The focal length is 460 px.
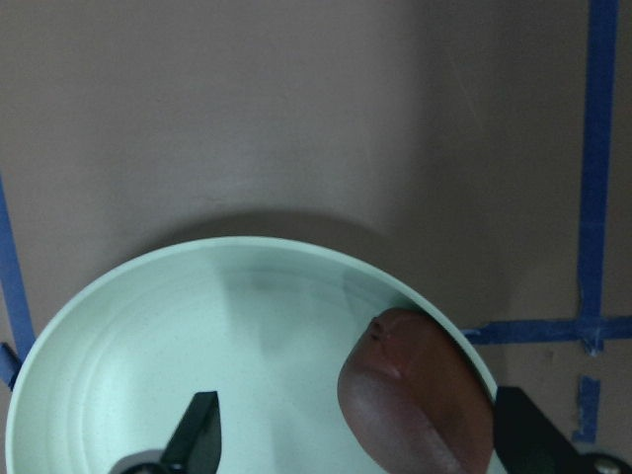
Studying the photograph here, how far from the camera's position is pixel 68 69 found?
0.176 m

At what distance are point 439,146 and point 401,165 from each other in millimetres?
16

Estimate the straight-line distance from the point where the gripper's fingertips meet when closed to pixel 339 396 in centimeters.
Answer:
0.6

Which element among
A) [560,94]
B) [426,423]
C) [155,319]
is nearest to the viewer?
[426,423]

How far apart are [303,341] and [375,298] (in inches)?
1.43

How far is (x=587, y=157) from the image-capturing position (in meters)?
0.173

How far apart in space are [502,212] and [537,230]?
0.016 metres

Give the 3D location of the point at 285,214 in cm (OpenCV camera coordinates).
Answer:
(-1.4, -0.9, 18.3)

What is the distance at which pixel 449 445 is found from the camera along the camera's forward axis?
150 mm

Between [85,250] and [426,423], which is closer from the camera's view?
[426,423]

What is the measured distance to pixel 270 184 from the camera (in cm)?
18.1

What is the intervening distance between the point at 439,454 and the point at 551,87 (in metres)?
0.136

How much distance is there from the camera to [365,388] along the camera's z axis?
153 millimetres

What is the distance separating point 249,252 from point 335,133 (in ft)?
0.184

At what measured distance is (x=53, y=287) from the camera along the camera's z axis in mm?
195

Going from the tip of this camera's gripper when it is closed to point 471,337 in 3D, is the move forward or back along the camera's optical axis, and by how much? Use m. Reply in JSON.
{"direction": "forward", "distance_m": 0.030}

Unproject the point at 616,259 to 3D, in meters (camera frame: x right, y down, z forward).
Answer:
(0.117, 0.009, 0.181)

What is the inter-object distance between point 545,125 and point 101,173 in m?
0.174

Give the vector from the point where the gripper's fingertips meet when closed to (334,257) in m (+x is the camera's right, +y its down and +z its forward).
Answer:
(-0.007, -0.051, 0.006)

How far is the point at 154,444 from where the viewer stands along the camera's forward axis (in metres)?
0.204

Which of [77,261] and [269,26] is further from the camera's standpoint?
[77,261]

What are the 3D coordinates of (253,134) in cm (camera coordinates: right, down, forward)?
(-2.6, -3.9, 17.7)

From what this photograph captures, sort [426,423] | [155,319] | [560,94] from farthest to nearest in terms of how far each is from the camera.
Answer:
[155,319] → [560,94] → [426,423]

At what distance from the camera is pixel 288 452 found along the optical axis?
0.665 feet

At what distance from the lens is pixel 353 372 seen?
0.512ft

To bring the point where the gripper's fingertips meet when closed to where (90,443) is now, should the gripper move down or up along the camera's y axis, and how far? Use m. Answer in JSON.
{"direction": "down", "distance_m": 0.033}

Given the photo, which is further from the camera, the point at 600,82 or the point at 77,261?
the point at 77,261
